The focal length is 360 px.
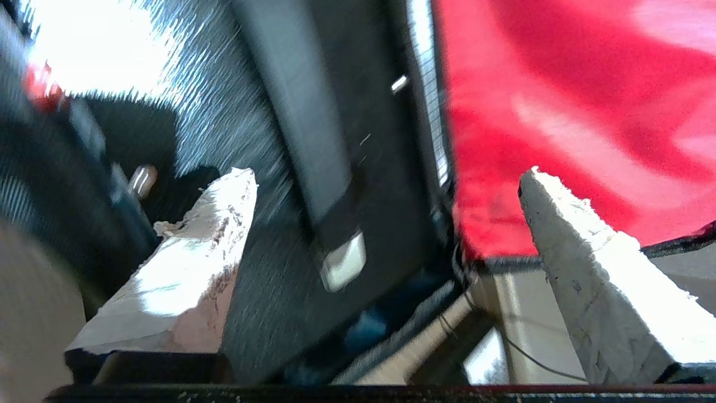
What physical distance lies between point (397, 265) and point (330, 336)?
2.62 inches

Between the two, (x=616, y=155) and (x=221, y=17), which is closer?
(x=221, y=17)

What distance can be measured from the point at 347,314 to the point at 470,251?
105 mm

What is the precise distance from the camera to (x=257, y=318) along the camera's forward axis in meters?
0.201

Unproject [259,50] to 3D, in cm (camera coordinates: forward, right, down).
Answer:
(17.0, -4.7, -7.4)

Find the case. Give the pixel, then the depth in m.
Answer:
(312, 167), 0.198 m

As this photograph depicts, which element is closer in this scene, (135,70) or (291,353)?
(135,70)

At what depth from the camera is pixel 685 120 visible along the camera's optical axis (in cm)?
20.3

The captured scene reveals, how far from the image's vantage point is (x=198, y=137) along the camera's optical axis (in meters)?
0.165

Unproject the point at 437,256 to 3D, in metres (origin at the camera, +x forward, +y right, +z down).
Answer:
(0.279, 0.060, 0.039)

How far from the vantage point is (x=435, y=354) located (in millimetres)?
542

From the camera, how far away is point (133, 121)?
5.94 inches

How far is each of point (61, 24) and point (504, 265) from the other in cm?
28.2

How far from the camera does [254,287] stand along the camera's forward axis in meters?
0.196

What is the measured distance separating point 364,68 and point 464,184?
11.0 cm

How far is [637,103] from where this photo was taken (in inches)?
8.13

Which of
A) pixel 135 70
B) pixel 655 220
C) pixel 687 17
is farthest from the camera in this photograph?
pixel 655 220

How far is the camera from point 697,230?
0.224 m
